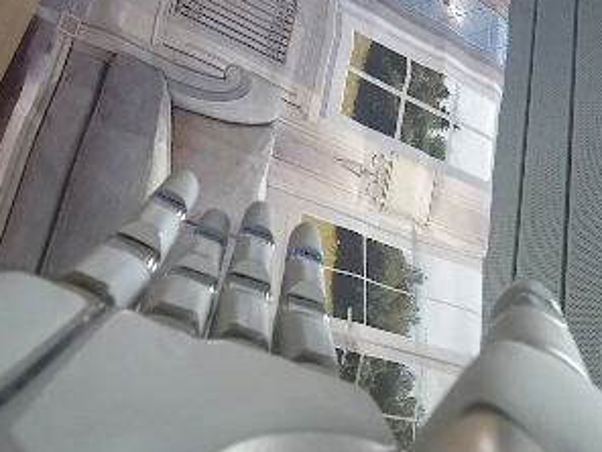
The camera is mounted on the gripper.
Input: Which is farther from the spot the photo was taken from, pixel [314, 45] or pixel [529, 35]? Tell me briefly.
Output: It would be pixel [529, 35].
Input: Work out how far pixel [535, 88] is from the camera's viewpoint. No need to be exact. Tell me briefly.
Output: That's 187 centimetres.
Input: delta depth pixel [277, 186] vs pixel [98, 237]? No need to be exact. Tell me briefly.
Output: About 15 centimetres further away.
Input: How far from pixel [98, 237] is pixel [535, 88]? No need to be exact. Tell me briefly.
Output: Best guess: 187 centimetres.
